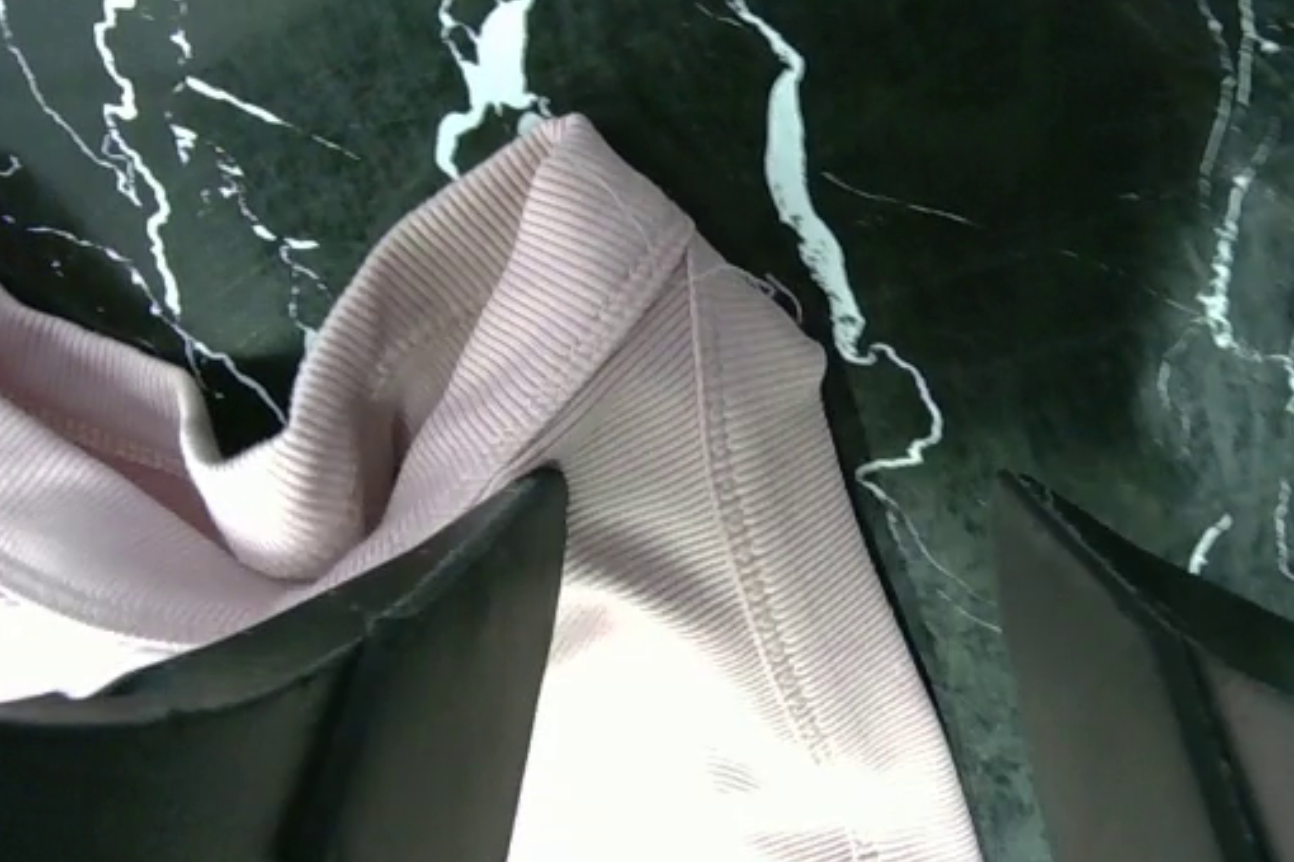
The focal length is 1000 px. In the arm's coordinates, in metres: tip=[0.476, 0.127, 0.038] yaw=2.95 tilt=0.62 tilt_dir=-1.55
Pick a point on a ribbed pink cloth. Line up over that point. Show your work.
Ribbed pink cloth: pixel (742, 794)
Spot straight below the gripper: (787, 463)
Gap right in the picture ≈ -0.010 m
Gap up in the picture ≈ -0.068 m
Picture right, in the arm's axes = (cos(yaw), sin(yaw)) = (cos(2.95), sin(2.95)) = (-0.982, 0.190)
Picture up, in the arm's axes = (-sin(yaw), cos(yaw)) = (-0.190, -0.982)
Move = gap right × picture right + gap up × picture up = -0.010 × (-0.982, 0.190) + (-0.068) × (-0.190, -0.982) = (0.023, 0.065) m
Target = tip + move = (0.476, 0.127) + (0.023, 0.065) = (0.499, 0.192) m
Length of the move = √(0.023² + 0.065²) = 0.069 m
Lined up already (within 0.02 m)? 0.069 ≥ 0.02, so no
